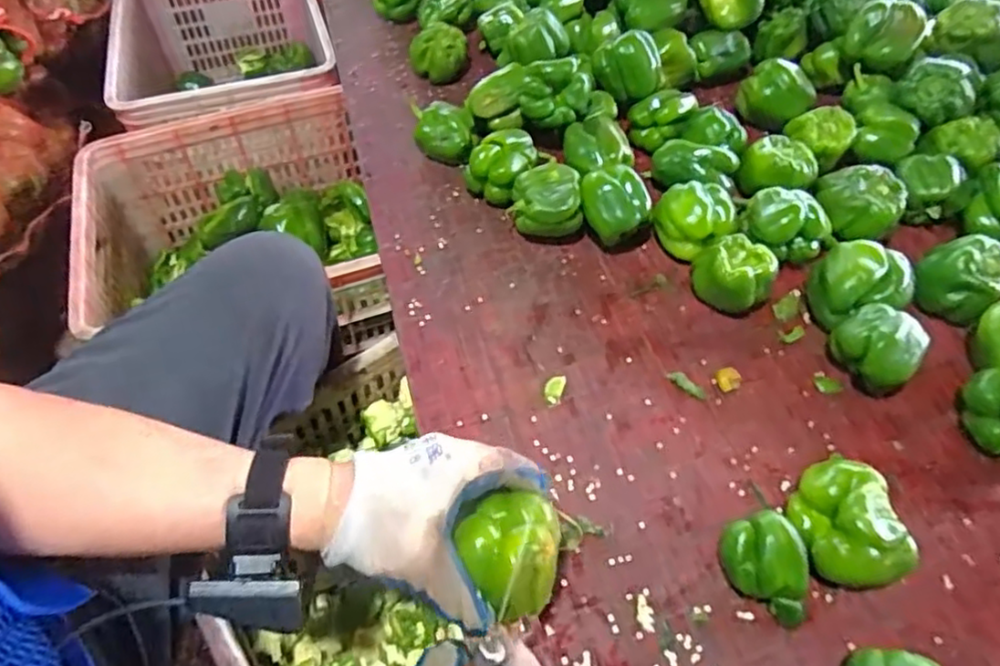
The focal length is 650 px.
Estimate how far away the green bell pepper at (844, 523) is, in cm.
49.1
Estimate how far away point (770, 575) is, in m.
0.449
